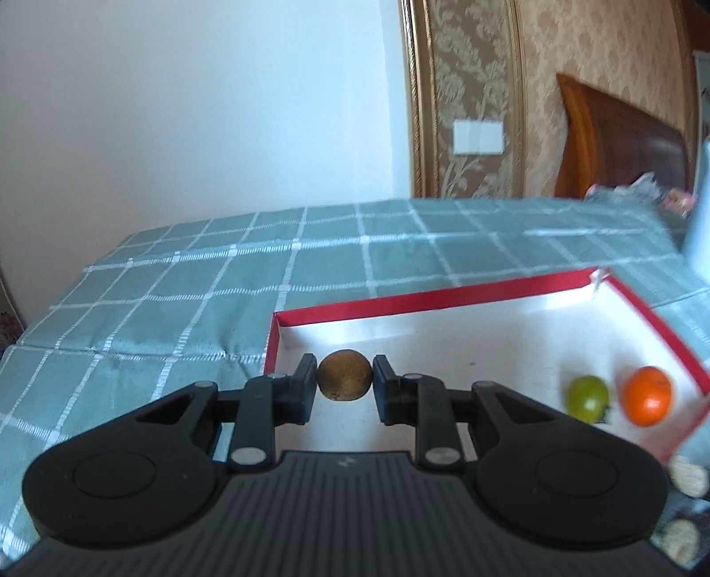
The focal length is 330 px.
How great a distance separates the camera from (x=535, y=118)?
0.866 meters

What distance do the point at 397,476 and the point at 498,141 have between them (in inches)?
38.02

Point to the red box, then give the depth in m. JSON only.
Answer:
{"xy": [444, 295], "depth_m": 0.258}

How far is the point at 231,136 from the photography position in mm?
693

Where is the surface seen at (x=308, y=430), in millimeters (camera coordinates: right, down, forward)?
(-23, 93, 190)

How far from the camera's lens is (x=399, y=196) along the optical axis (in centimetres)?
85.2

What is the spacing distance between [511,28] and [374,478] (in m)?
1.086

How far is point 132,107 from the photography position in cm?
58.3

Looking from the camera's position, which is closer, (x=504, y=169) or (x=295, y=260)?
(x=295, y=260)

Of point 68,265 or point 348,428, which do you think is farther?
point 68,265

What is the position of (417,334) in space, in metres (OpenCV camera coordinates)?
(0.058, 0.044, 0.259)

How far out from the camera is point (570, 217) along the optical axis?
19.21 inches

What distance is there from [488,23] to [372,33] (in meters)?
0.337

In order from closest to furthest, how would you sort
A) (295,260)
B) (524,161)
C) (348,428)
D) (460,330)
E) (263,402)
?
(263,402) → (348,428) → (460,330) → (295,260) → (524,161)

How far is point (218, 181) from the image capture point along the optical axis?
2.404 feet

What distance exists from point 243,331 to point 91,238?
2.341 ft

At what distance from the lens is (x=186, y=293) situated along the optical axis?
0.352 m

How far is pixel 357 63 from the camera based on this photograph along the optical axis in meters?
0.694
